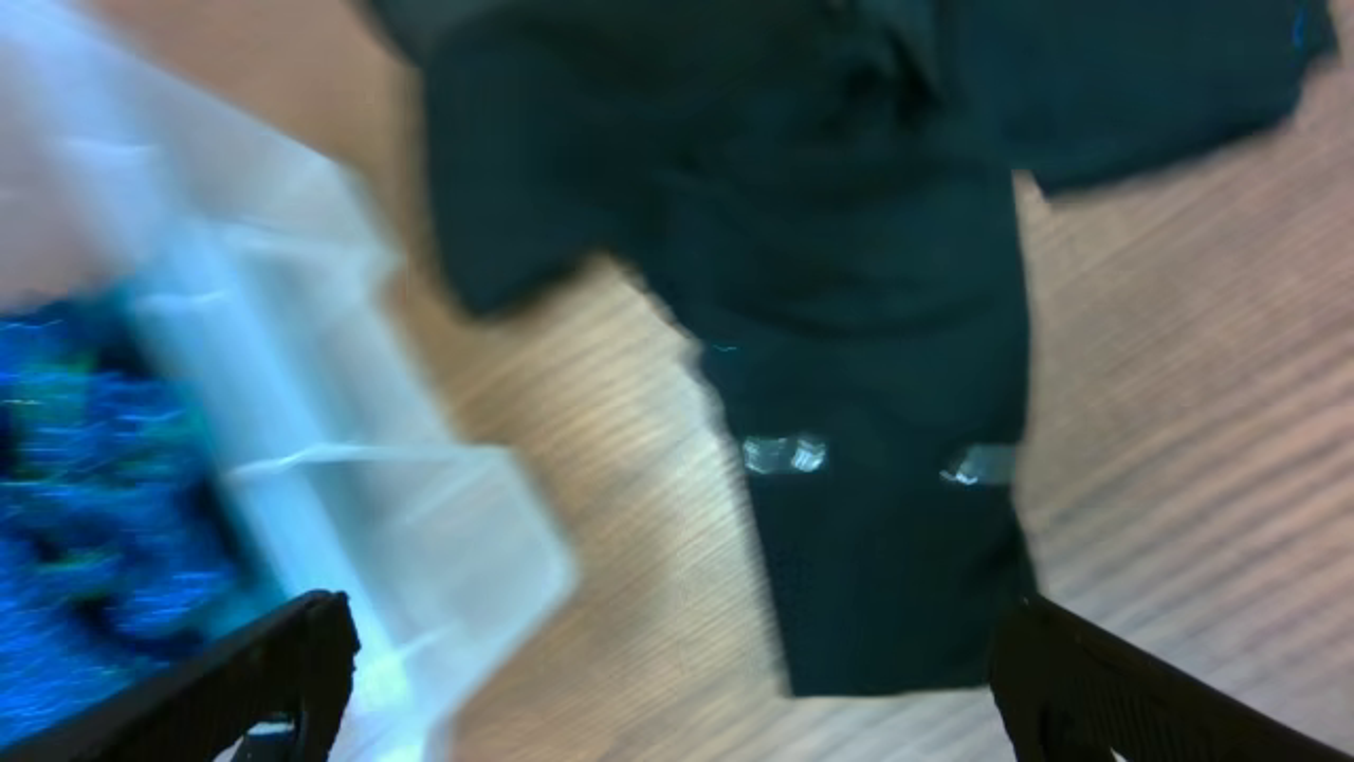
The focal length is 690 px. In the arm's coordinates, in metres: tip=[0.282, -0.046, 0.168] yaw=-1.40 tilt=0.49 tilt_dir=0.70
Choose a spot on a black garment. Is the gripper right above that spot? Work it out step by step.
Black garment: at (773, 144)
Where the gripper would land: (785, 475)
Gap right in the image ≈ -0.003 m
Gap up in the image ≈ 0.109 m
Image right, in the arm's axes = (cos(yaw), sin(yaw)) = (cos(-1.40), sin(-1.40)) = (0.170, -0.985)
Image up, in the arm's axes = (-sin(yaw), cos(yaw)) = (0.985, 0.170)
Move = gap right × image right + gap up × image up = -0.003 × (0.170, -0.985) + 0.109 × (0.985, 0.170) = (0.107, 0.021) m
Target = tip + move = (0.282, -0.046) + (0.107, 0.021) = (0.389, -0.025) m
Distance to move = √(0.107² + 0.021²) = 0.109 m
Lined up (within 0.02 m)? 0.109 ≥ 0.02, so no
